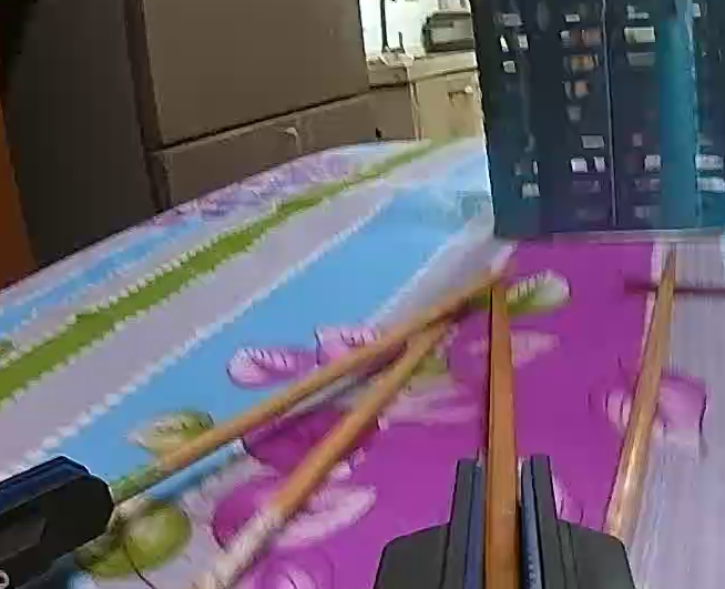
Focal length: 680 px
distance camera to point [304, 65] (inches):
44
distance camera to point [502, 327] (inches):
9
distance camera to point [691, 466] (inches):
6
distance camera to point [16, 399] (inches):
11
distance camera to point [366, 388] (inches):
9
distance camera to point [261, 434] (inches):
9
